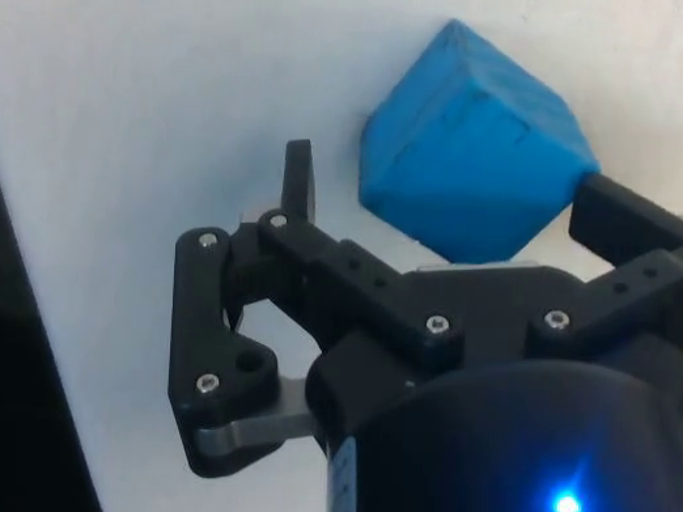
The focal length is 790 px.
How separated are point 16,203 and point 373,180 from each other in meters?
0.17

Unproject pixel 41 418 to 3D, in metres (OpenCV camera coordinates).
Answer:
(-0.557, 0.301, 1.486)

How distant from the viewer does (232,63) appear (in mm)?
268

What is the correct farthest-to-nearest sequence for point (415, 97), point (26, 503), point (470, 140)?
point (26, 503) > point (415, 97) > point (470, 140)

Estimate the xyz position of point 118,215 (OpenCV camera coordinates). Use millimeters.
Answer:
(-87, -16, 312)

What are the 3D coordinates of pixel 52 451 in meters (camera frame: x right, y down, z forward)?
(-0.539, 0.364, 1.497)

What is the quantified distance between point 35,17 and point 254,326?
148mm

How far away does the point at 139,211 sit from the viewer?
1.017ft

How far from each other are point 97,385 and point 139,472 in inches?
2.58

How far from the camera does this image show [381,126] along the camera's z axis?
24.9 cm

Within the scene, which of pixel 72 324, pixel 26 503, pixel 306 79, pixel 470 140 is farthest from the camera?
pixel 26 503

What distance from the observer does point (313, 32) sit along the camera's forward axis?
25.8cm

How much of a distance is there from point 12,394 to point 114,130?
52.60 inches

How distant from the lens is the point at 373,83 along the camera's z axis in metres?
0.27

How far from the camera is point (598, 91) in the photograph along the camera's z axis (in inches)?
10.31

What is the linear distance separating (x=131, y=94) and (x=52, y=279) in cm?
10.1

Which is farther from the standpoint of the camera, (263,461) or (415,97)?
(263,461)

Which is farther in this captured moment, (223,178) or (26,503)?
(26,503)

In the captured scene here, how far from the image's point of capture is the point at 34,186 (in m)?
0.31

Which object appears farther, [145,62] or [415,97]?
[145,62]

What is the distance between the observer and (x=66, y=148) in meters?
0.29

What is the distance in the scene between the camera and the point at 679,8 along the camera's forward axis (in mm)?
243

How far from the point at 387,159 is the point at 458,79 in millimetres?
28
